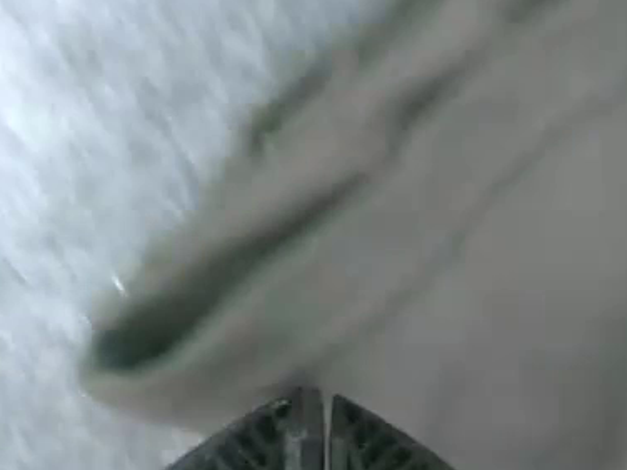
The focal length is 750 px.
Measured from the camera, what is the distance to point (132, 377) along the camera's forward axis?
0.156 m

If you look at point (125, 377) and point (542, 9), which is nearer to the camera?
point (542, 9)

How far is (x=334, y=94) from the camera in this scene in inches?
5.62

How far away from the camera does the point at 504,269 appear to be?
0.147 meters

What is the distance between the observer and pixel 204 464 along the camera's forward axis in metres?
0.110

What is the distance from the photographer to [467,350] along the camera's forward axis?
6.03 inches

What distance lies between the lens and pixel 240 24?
14.2 cm

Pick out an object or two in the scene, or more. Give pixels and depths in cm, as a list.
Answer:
- dark shirt (557, 209): 14.3 cm

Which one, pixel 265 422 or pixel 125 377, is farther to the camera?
pixel 125 377

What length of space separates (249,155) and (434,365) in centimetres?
5.7

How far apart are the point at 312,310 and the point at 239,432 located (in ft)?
0.119

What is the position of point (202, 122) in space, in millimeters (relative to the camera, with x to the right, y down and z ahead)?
(-21, -21, 148)

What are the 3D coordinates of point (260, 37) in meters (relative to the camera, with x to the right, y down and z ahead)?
(-0.009, -0.036, 0.143)

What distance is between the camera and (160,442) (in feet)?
0.560

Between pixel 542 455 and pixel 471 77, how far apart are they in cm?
8.2

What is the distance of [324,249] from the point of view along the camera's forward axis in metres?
0.146

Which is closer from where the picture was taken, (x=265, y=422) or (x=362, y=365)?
(x=265, y=422)

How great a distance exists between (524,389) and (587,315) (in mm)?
21
